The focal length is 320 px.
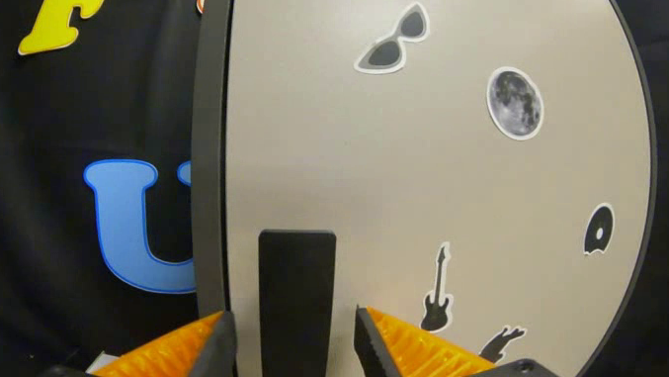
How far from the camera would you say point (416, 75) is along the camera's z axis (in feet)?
0.500

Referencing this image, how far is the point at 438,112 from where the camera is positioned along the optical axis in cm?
15.6

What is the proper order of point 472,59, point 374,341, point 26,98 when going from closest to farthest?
point 374,341
point 472,59
point 26,98

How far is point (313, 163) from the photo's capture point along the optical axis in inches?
5.94

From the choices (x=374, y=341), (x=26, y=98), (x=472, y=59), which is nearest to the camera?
(x=374, y=341)

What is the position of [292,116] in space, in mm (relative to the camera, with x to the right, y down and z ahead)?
(-20, -39, 148)

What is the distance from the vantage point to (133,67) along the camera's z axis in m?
0.527

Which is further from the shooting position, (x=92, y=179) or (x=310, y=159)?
(x=92, y=179)

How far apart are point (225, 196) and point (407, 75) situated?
0.113 meters

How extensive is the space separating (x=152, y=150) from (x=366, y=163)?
54.4 cm

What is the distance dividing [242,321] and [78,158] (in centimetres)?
60.2

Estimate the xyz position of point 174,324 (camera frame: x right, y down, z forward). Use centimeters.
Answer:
(-31.3, 32.0, 54.4)

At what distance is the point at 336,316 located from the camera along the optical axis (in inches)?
6.25

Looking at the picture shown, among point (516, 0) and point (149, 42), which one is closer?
point (516, 0)

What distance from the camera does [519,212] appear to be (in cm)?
17.1

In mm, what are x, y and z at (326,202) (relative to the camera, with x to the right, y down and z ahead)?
(-4, 8, 153)

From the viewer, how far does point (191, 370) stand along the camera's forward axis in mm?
83

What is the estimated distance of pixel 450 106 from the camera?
15.6cm

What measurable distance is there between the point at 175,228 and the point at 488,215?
0.560m

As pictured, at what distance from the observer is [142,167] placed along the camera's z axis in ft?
1.791

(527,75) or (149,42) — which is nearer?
(527,75)

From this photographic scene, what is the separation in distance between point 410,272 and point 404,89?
0.107 m

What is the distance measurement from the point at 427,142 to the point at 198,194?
116 mm
